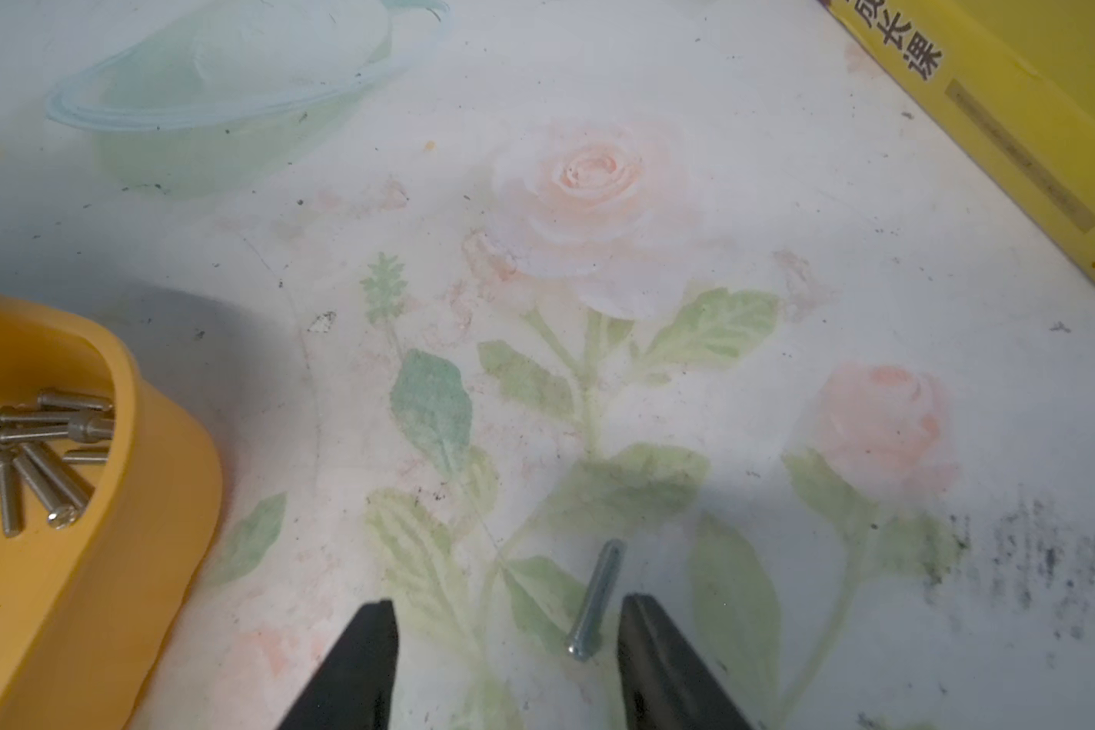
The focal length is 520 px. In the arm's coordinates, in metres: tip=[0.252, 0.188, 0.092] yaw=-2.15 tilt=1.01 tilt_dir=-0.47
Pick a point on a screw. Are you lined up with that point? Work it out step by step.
Screw: at (596, 599)
Going straight down, the gripper lands at: (540, 635)
Gap right in the image ≈ 0.018 m
Gap up in the image ≈ 0.011 m
Image right, in the arm's axes = (cos(yaw), sin(yaw)) = (cos(-2.15), sin(-2.15)) = (-0.547, -0.837)
Image up, in the arm's axes = (-sin(yaw), cos(yaw)) = (0.837, -0.547)
Move = gap right * image right + gap up * image up = 0.018 * (-0.547, -0.837) + 0.011 * (0.837, -0.547) = (-0.001, -0.021) m
Target = tip + move = (0.252, 0.188) + (-0.001, -0.021) = (0.251, 0.167) m
Length of the move = sqrt((-0.001)^2 + (-0.021)^2) = 0.021 m
Lined up (within 0.02 m)? 0.021 >= 0.02, so no
